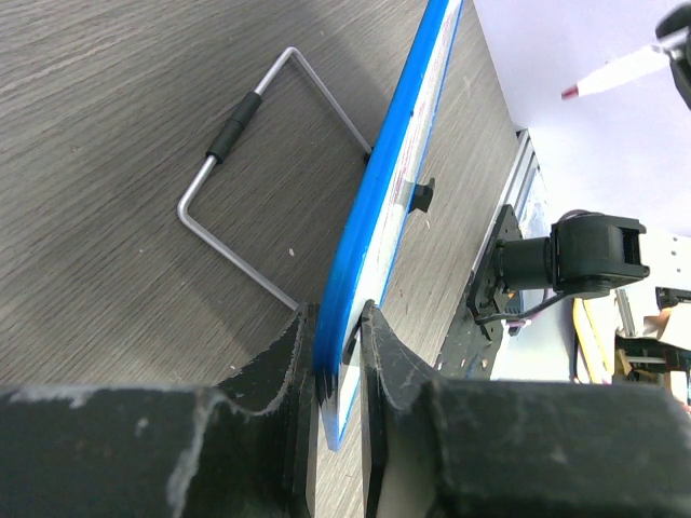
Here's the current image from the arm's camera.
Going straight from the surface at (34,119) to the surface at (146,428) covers 19.2 cm.
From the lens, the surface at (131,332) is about 19.1 cm away.
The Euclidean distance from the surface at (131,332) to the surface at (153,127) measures 10.0 cm.
